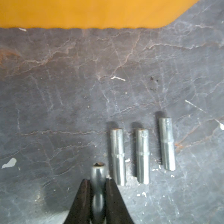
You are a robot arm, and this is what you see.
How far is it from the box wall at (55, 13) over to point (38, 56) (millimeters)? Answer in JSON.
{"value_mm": 35}
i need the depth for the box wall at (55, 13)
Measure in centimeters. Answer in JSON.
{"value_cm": 8.6}
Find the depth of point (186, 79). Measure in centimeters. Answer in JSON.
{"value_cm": 14.6}
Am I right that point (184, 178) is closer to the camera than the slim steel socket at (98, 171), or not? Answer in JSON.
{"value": false}
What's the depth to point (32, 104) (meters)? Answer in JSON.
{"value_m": 0.099}
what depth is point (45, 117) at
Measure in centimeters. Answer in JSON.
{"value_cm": 10.2}
